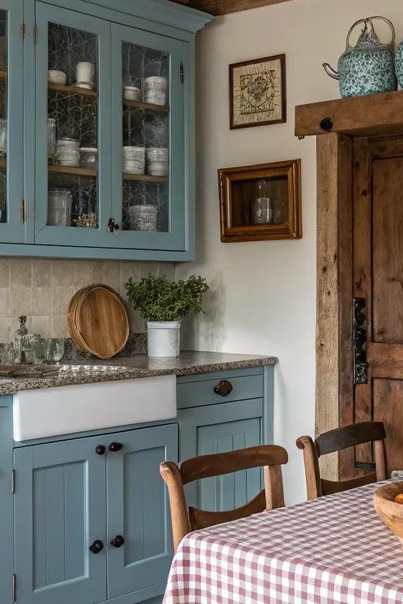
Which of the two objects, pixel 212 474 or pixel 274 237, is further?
pixel 274 237

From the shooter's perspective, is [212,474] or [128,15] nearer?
[212,474]

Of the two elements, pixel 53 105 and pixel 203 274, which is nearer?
pixel 53 105

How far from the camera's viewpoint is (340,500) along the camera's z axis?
2.08 meters

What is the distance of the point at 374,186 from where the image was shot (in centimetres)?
384

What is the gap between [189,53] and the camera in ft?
13.3

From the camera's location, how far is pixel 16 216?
324 cm

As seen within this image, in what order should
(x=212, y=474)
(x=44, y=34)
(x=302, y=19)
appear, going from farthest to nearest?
(x=302, y=19) → (x=44, y=34) → (x=212, y=474)

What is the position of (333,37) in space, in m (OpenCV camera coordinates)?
(0.56, -1.14, 3.90)

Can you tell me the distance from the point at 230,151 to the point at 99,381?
1563 mm

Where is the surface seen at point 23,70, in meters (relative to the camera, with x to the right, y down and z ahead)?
(-0.65, -0.85, 3.26)

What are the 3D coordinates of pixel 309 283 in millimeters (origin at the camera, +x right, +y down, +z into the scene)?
(473, -82, 3963)

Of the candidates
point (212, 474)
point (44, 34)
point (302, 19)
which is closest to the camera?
point (212, 474)

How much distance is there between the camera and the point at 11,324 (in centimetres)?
363

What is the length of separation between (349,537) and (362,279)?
2227mm

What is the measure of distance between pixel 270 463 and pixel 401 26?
227 centimetres

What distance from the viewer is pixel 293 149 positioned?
4.01 m

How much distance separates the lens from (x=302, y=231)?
3.98m

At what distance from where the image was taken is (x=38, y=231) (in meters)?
3.33

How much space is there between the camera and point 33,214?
3.30 meters

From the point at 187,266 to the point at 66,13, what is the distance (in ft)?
4.73

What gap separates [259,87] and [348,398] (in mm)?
1470

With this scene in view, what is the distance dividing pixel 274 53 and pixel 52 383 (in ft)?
6.51
